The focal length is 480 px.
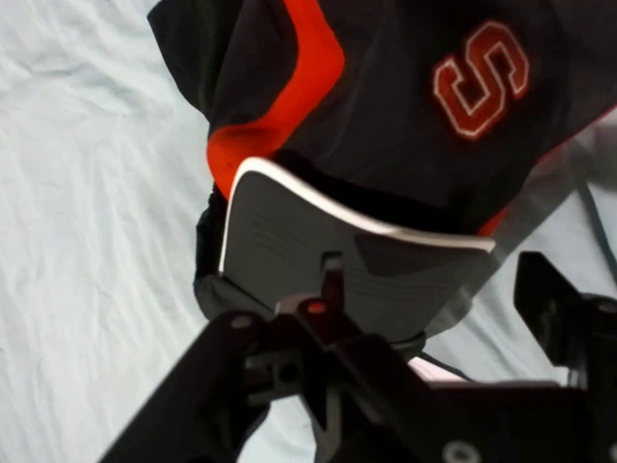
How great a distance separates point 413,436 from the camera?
71 millimetres

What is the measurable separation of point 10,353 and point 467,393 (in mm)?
1082

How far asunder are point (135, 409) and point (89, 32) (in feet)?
1.59

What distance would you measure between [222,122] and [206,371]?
7.59 inches

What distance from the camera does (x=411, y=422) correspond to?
7.4 cm

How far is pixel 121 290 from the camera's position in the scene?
2.013ft

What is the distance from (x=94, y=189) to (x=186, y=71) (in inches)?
11.53

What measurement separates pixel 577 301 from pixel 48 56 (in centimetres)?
61.0

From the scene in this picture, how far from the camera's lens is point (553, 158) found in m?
0.25

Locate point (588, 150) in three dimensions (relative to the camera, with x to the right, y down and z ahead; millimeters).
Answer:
(146, -42, 237)

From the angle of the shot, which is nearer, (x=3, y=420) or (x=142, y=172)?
(x=142, y=172)

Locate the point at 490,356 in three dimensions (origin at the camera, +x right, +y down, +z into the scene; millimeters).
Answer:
(120, 83, 305)

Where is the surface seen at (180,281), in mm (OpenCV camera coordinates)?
(-137, 54, 526)

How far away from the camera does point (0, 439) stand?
1213 mm

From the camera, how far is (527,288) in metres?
0.15

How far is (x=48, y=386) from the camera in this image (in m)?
0.89

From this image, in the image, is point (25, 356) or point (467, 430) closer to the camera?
point (467, 430)

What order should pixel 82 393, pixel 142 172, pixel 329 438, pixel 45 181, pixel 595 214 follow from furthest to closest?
pixel 82 393, pixel 45 181, pixel 142 172, pixel 595 214, pixel 329 438

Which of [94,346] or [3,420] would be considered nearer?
[94,346]

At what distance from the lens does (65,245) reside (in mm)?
675

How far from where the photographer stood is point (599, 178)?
0.776 ft

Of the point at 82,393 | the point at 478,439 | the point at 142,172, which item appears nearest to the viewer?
the point at 478,439

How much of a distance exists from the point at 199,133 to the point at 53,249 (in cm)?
38.7
